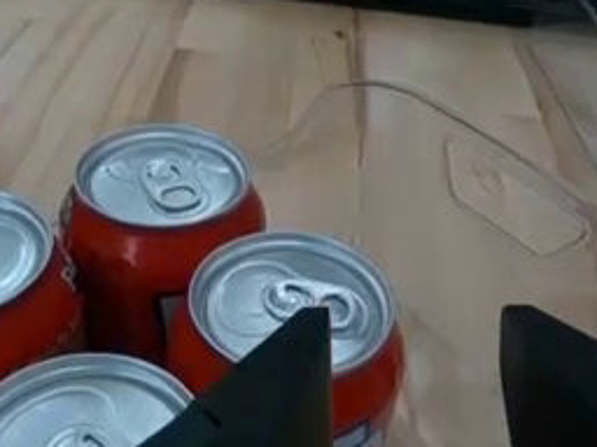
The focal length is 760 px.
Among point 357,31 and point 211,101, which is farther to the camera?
point 357,31

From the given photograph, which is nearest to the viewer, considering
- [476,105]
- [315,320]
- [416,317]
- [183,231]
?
[315,320]

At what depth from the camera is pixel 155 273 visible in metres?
0.223

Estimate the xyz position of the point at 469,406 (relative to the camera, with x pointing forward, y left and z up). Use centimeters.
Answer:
(34.0, -7.8, -8.3)

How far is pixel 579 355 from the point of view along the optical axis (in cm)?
8.5

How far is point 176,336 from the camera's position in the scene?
20.3cm

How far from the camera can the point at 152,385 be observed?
0.574ft

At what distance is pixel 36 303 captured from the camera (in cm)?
20.0

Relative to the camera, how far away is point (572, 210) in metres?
0.464

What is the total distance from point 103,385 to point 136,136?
0.338 feet

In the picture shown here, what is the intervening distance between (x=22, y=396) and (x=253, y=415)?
117mm

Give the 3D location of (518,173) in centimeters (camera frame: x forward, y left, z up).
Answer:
(49.2, -14.6, 3.3)

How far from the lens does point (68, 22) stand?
0.599m

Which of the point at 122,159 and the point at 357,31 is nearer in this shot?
the point at 122,159

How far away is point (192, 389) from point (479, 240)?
0.897ft

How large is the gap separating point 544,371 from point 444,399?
10.52 inches

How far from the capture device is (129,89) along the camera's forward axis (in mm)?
528

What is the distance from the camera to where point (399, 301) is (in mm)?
387

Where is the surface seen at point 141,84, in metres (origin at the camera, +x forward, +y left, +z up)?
(0.532, 0.109, 0.097)

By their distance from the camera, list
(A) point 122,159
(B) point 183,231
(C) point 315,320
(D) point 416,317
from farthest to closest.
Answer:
(D) point 416,317 > (A) point 122,159 > (B) point 183,231 > (C) point 315,320

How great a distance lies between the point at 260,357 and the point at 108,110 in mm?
443

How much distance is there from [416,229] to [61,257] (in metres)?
0.259

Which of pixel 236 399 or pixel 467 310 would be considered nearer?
pixel 236 399
